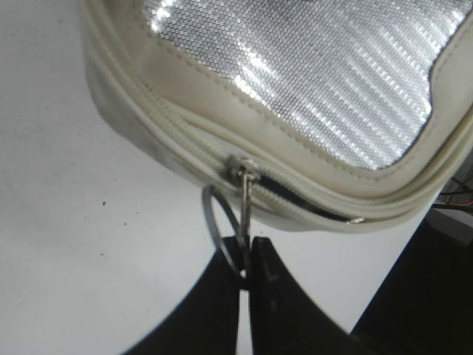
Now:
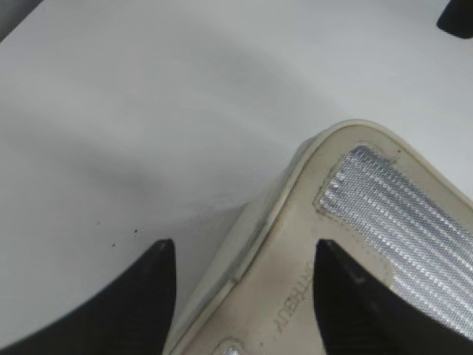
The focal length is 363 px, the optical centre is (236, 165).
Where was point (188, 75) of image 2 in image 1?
out of view
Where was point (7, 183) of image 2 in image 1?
out of view
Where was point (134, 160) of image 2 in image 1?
out of view
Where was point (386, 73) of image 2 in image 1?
out of view
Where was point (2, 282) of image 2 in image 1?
out of view
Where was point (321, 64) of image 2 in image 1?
out of view
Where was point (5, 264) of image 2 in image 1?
out of view
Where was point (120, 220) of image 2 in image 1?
out of view
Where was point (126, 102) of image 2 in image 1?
out of view
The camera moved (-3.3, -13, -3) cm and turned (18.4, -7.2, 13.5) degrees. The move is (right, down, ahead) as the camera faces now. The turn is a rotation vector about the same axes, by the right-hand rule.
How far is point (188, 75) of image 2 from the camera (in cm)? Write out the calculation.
Match in image 1: out of view, so can't triangulate
Depth by eye ≈ 35.2 cm
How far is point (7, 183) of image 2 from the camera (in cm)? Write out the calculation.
Match in image 1: out of view, so can't triangulate
Depth by eye ≈ 28.7 cm
